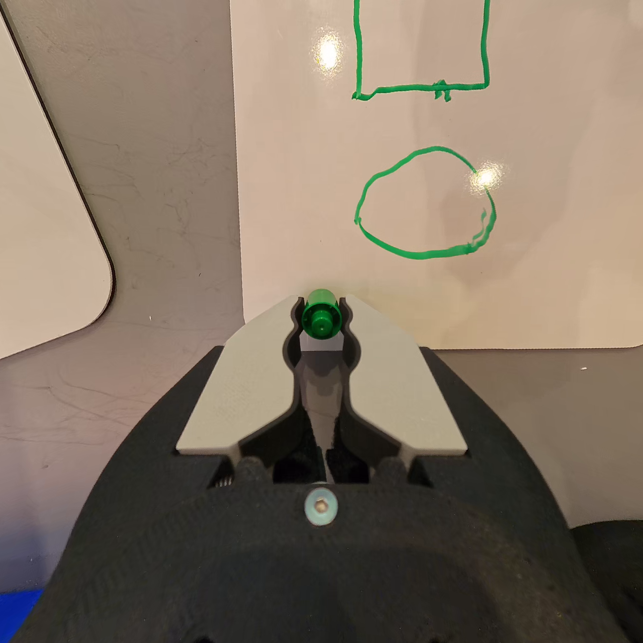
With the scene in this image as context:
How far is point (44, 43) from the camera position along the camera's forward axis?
13.6 cm

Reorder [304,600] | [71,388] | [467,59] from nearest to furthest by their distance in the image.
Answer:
[304,600] → [467,59] → [71,388]

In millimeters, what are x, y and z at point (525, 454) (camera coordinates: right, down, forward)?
(46, 30, 61)

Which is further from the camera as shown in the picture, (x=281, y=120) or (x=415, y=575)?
(x=281, y=120)

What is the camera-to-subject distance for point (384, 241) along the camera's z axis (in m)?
0.144

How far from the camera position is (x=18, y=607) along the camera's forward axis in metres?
0.154

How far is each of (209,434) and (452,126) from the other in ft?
0.568

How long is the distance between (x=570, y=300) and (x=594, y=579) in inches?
5.93

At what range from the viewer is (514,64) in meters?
0.134

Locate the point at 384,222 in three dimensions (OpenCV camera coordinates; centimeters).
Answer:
(3.3, -5.2, 14.3)

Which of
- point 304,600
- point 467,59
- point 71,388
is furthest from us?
point 71,388

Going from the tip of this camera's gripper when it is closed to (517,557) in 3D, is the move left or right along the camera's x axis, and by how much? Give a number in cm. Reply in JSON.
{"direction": "right", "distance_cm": 3.1}

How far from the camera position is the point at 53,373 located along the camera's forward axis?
0.154m

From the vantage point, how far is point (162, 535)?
0.045 metres

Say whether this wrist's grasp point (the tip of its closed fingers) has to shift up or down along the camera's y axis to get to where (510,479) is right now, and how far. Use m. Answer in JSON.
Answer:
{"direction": "down", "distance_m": 0.044}

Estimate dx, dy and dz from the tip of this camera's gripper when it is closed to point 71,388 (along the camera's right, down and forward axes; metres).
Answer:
(-0.143, 0.049, 0.011)

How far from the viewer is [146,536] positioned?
0.149 ft

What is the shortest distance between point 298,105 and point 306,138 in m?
0.017

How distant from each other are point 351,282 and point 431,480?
0.344ft

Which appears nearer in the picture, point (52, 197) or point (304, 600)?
point (304, 600)

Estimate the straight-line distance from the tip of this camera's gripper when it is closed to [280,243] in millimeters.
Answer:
39

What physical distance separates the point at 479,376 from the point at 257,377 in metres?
0.129

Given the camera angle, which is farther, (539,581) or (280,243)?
(280,243)

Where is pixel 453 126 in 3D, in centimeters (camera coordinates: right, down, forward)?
(6.7, -9.9, 13.7)

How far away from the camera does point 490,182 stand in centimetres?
14.0

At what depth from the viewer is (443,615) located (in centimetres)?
3.8

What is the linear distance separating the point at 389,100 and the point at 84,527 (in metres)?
0.190
